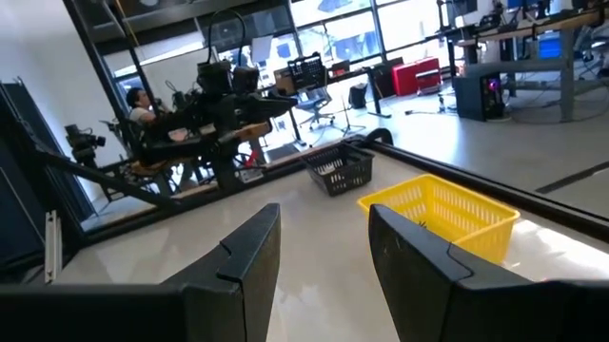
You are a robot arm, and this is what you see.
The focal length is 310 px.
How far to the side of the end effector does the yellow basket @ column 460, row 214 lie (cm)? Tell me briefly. Close to 18.3 centimetres right.
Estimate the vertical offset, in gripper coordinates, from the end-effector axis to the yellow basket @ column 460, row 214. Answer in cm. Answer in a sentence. Move the gripper 12.9 centimetres down.
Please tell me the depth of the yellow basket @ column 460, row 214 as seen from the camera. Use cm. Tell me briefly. Estimated at 37.9 centimetres.
